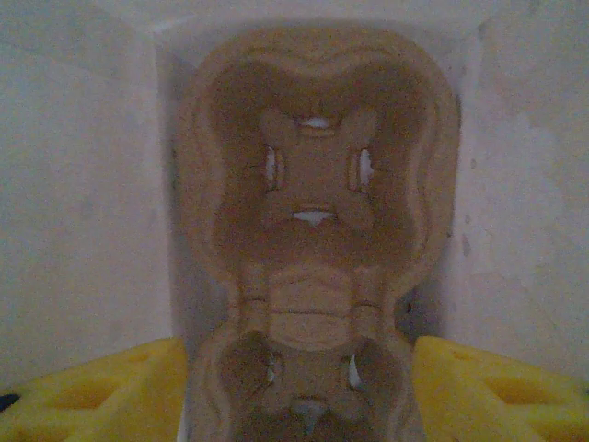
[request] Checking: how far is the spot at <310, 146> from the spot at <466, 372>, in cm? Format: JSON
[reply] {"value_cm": 11.4}
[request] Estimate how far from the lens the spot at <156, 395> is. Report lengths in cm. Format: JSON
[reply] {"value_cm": 7.5}
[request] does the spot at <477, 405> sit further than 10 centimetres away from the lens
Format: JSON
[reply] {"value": false}
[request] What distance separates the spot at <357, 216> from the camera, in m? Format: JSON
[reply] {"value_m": 0.163}
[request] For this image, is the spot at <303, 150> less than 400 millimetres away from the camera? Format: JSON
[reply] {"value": true}
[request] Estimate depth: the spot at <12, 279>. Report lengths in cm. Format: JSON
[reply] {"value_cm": 7.5}
